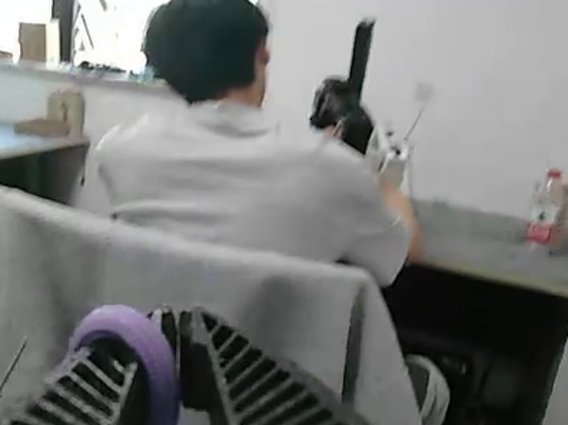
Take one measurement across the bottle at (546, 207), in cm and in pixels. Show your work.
True span ≈ 18.2 cm
Endpoints: (536, 244), (557, 169)
Span in pixels = sqrt((557 - 536)^2 + (244 - 169)^2) = 78 px
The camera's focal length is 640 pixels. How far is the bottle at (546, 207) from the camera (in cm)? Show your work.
Depth = focal length * true span / span in pixels = 640 * 18.2 / 78 = 149.3 cm
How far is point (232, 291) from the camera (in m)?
0.626
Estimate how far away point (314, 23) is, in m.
1.874
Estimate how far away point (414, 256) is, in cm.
144.0
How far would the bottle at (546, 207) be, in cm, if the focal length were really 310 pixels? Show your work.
Depth = focal length * true span / span in pixels = 310 * 18.2 / 78 = 72.3 cm
